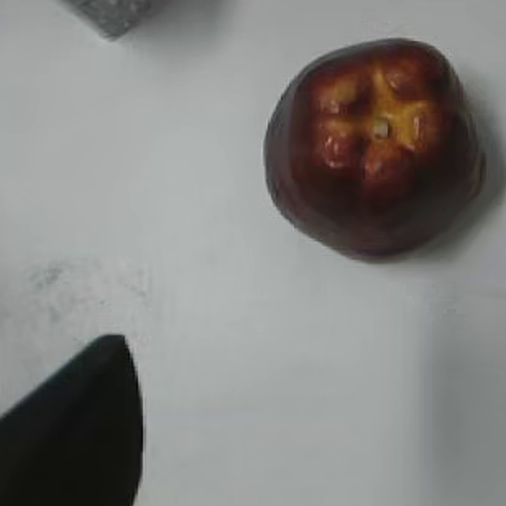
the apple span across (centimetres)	6.0
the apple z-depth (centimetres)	19.8
